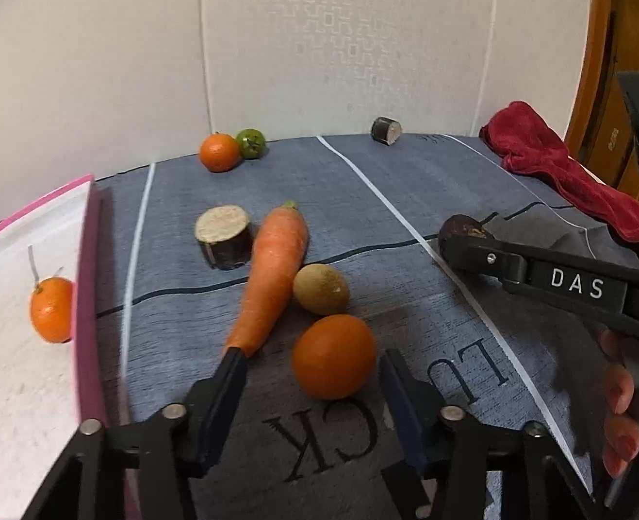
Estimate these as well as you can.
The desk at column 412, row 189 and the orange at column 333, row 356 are 7.7 in apart.
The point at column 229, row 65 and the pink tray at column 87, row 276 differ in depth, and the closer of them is the pink tray at column 87, row 276.
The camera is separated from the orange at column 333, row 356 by 4.2 in.
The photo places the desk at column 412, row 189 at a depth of 10.1 in.
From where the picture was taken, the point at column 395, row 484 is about 3.6 in away.
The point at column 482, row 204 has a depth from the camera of 9.6 in.
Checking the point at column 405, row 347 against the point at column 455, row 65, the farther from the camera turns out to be the point at column 455, row 65.
